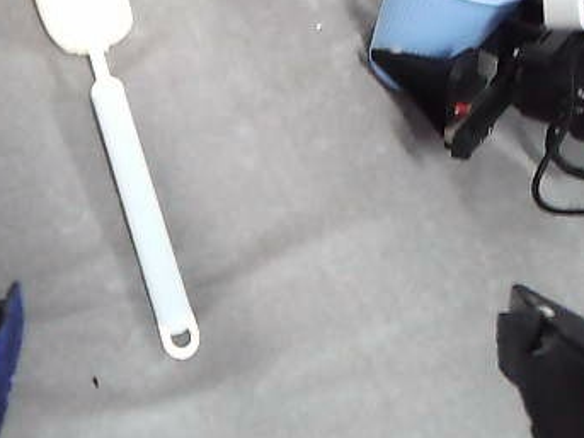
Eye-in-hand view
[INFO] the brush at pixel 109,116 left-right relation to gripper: Left.
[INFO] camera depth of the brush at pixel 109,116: 0.44 meters.
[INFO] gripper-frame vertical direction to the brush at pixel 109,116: Down.
